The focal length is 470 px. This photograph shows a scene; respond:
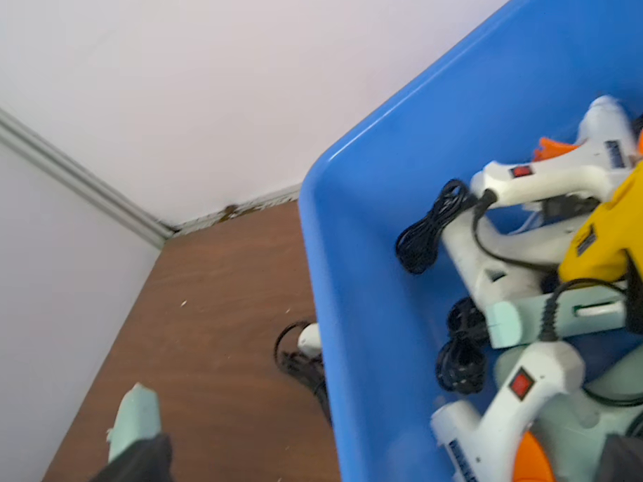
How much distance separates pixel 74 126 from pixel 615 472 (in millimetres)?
787

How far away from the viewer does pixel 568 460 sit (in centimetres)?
24.8

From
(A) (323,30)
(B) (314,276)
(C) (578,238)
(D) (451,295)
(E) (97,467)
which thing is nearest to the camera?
(C) (578,238)

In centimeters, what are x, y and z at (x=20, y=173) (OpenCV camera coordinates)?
(-47.5, -10.5, 79.5)

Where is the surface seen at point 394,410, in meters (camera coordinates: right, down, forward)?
(0.046, 0.093, 0.288)

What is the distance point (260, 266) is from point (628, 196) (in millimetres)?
499

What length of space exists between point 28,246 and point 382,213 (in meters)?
0.628

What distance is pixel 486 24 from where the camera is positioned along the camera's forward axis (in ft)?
1.153

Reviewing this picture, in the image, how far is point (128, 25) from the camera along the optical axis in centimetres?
52.3

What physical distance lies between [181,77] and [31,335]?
47.6 centimetres

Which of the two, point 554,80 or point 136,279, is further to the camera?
point 136,279

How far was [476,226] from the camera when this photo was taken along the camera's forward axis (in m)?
0.348

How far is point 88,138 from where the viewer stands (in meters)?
0.741

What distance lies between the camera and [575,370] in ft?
0.746

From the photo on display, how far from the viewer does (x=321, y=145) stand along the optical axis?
59.2 cm

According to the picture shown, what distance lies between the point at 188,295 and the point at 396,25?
20.40 inches

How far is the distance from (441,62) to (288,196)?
1.256 feet

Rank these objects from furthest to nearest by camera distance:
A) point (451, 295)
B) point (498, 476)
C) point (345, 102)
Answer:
1. point (345, 102)
2. point (451, 295)
3. point (498, 476)

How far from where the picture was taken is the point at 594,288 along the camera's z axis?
0.258 meters

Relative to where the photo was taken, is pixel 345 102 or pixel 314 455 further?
pixel 345 102

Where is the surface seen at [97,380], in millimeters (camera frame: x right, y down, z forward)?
(-356, 206, 820)

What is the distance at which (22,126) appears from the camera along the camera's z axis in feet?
2.511

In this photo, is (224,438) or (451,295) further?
(224,438)
